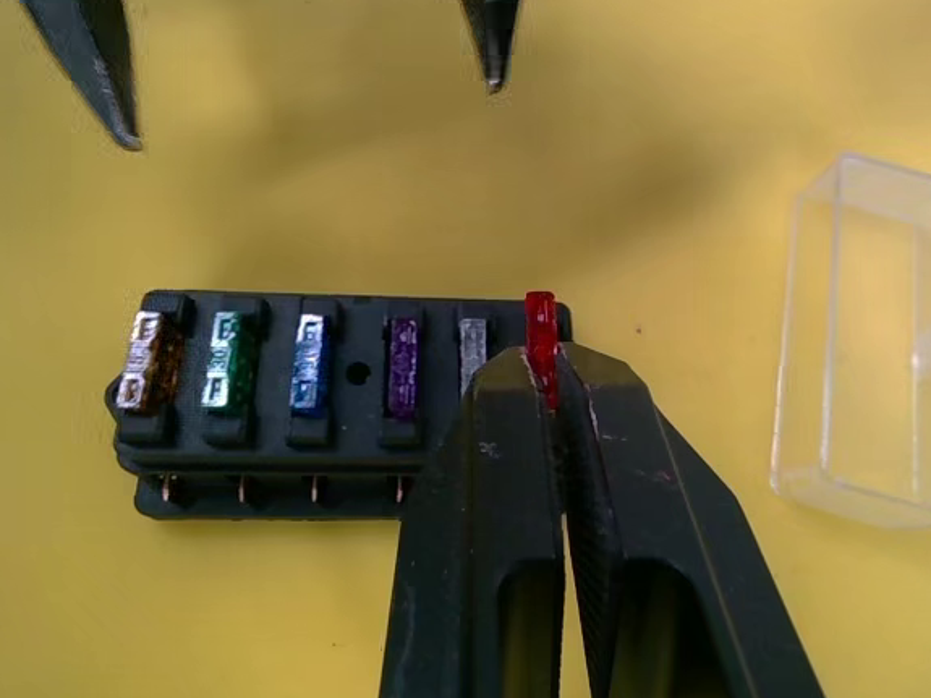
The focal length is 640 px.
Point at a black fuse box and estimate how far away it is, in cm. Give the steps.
Pixel: (261, 463)
Opposite edges: (312, 519), (317, 295)
Span in pixels = √((317 − 312)² + (519 − 295)²) = 224 px
Real span ≈ 4.6 cm
Distance from the camera = focal length × real span / span in pixels = 640 × 4.6 / 224 = 13.1 cm
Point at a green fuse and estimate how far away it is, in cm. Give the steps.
Pixel: (232, 345)
Opposite edges: (224, 413), (239, 314)
Span in pixels = √((239 − 224)² + (413 − 314)²) = 100 px
Real span ≈ 2.0 cm
Distance from the camera = focal length × real span / span in pixels = 640 × 2.0 / 100 = 12.8 cm
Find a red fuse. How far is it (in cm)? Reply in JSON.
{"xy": [541, 313], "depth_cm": 10.4}
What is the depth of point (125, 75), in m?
0.12
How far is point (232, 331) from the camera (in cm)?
12.3
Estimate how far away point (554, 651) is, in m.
0.06
